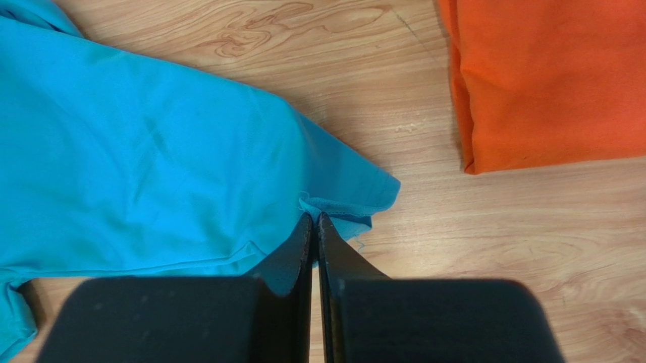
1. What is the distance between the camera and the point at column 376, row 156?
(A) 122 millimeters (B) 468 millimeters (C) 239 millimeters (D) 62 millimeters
(C)
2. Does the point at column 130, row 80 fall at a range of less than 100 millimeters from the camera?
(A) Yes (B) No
(B)
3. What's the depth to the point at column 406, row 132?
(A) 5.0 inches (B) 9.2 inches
(B)
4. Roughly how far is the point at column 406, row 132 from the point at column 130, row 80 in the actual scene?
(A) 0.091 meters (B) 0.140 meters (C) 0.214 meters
(C)
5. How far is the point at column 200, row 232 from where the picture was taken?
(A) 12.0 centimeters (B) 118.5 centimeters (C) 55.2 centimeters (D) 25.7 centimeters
(D)
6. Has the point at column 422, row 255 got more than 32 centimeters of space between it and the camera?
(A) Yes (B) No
(B)
